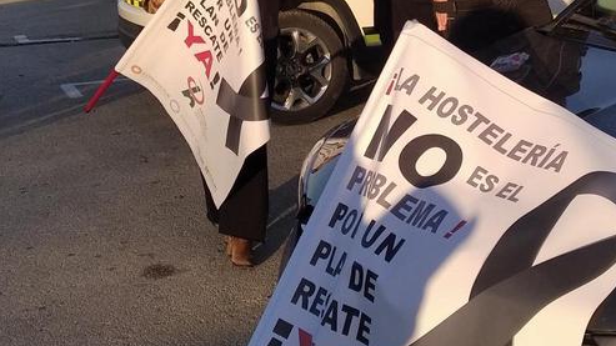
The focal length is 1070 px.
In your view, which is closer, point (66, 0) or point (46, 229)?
point (46, 229)

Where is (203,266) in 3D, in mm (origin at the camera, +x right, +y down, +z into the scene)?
(-452, 403, 4702)

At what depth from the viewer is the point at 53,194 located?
5.76m

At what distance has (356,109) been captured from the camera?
7.25 m

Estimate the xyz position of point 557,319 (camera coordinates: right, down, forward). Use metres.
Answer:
(0.39, 0.23, 1.65)

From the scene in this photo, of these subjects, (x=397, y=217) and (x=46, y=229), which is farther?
(x=46, y=229)

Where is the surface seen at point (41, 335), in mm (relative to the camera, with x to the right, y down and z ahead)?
(-986, 599, 4086)

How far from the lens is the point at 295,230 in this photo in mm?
2777

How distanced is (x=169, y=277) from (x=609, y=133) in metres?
2.77

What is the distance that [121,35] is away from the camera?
25.8 ft

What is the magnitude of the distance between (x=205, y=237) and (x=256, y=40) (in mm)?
1371

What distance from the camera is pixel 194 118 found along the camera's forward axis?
4132 millimetres

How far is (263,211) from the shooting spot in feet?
14.8

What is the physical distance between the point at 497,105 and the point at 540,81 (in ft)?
2.40

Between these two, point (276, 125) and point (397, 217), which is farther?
point (276, 125)

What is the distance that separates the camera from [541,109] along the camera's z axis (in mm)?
1876

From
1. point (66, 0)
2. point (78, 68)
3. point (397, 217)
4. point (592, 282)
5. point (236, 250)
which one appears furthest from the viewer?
point (66, 0)

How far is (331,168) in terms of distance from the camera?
2755 millimetres

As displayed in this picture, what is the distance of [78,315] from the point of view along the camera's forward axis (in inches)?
167

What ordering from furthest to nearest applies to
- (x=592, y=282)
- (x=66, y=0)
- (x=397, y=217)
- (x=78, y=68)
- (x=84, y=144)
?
(x=66, y=0), (x=78, y=68), (x=84, y=144), (x=397, y=217), (x=592, y=282)

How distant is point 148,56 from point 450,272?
2.59 m

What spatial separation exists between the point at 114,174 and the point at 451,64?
431 centimetres

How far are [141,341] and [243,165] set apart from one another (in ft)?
2.56
